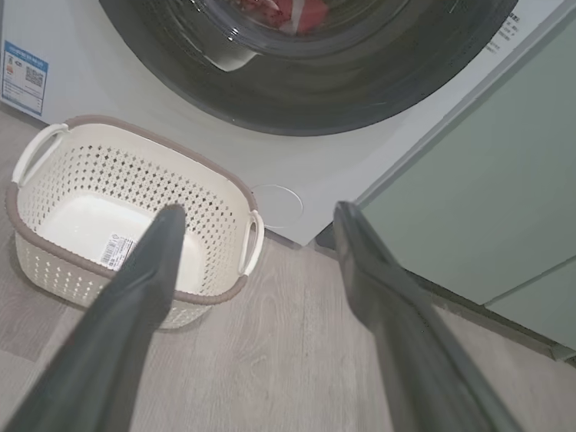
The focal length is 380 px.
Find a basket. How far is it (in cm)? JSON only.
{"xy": [98, 174], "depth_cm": 62.2}
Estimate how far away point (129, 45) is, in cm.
50.4
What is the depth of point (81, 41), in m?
0.548
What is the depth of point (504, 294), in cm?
86.0
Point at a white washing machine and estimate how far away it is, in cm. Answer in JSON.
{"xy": [283, 30], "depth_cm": 57.6}
